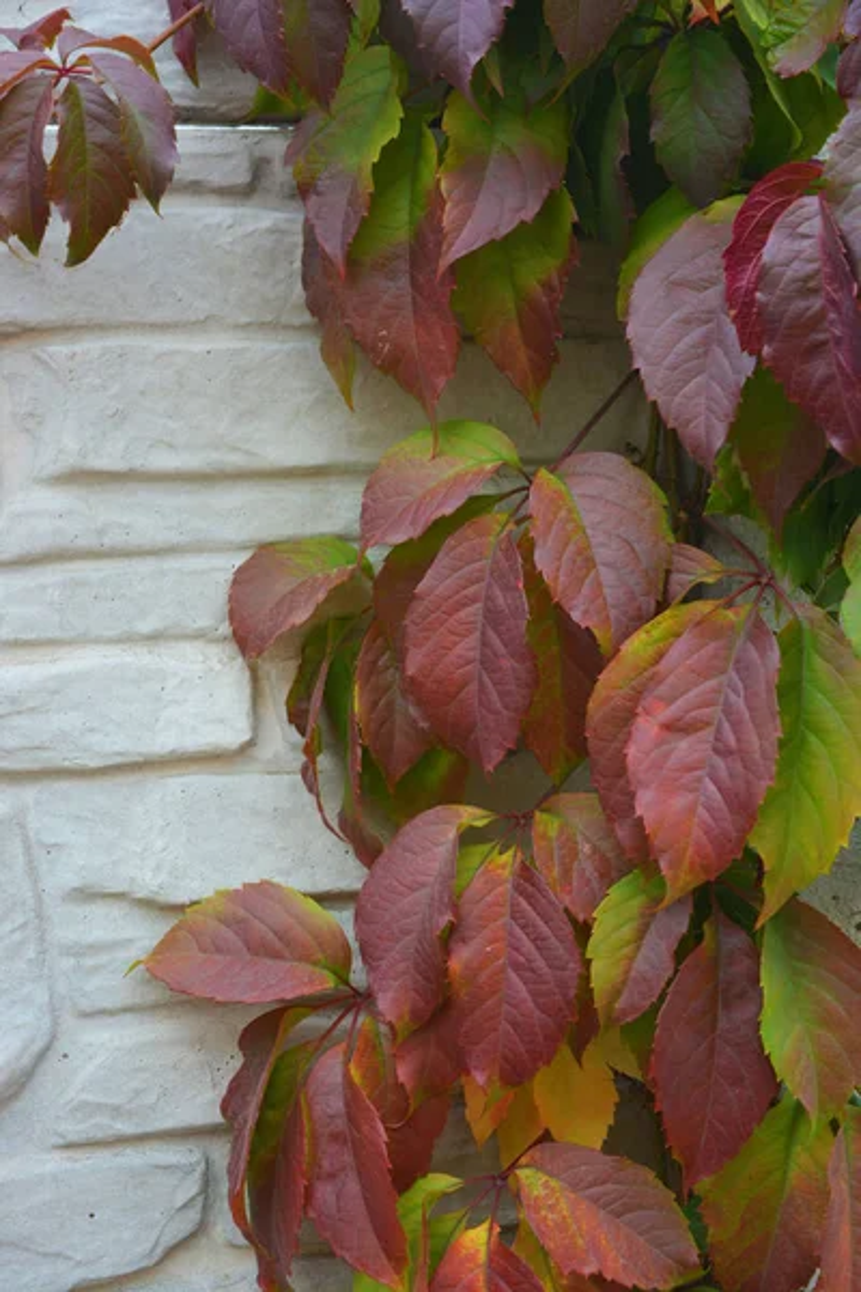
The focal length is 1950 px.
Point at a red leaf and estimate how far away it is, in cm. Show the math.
Position in the image: (707, 743)
Opposite edges: (679, 896), (730, 610)
Size in the image = sqrt((730 - 679)^2 + (896 - 610)^2) = 291 px
Real size: about 9.2 cm
Depth = focal length * real size / size in the image = 1950 * 9.2 / 291 = 61.6 cm
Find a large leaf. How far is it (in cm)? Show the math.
Position in the image: (405, 272)
Opposite edges: (405, 119), (429, 414)
Size in the image = sqrt((429 - 405)^2 + (414 - 119)^2) = 296 px
Real size: about 10.3 cm
Depth = focal length * real size / size in the image = 1950 * 10.3 / 296 = 67.9 cm
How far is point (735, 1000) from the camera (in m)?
0.66
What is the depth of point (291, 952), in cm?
69.9
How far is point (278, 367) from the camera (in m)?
0.72
